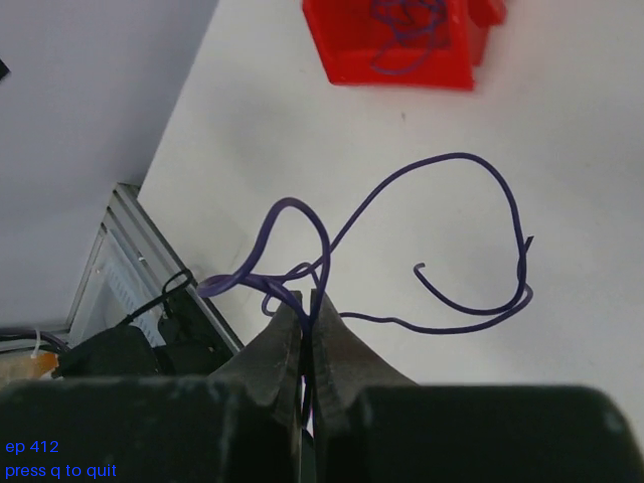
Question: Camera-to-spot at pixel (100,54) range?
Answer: roughly 50.4 centimeters

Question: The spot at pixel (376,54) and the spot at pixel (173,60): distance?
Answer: roughly 36.0 centimeters

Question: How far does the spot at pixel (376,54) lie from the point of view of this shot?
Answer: roughly 30.9 centimeters

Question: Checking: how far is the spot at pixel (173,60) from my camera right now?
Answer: roughly 56.3 centimeters

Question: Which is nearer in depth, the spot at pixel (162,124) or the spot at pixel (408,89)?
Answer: the spot at pixel (408,89)

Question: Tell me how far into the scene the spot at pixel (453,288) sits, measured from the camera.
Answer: roughly 31.7 centimeters

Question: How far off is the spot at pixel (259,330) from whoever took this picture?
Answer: roughly 43.6 centimeters

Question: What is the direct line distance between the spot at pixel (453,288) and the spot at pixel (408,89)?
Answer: roughly 15.9 centimeters

